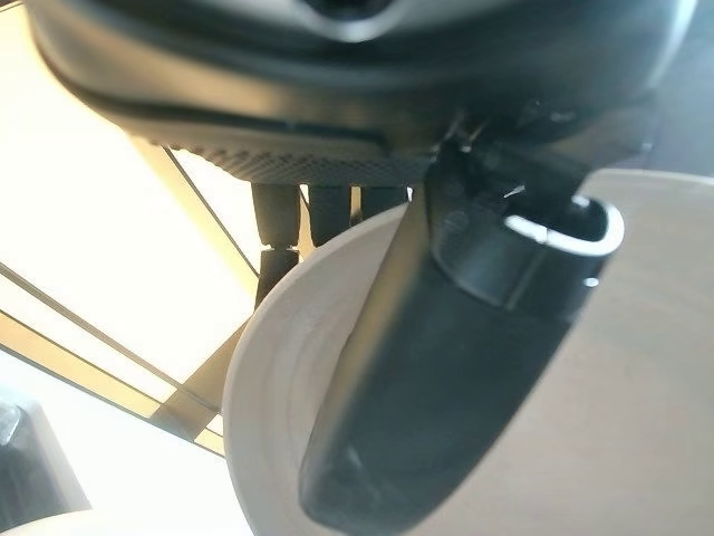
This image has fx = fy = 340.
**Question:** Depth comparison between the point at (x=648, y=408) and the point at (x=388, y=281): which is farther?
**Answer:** The point at (x=648, y=408).

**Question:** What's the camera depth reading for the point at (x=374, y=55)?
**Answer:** 4.3 centimeters or so.

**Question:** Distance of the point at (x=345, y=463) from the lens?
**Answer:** 7.5 centimeters, roughly.

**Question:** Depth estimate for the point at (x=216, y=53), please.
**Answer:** Estimated at 4.3 centimeters.

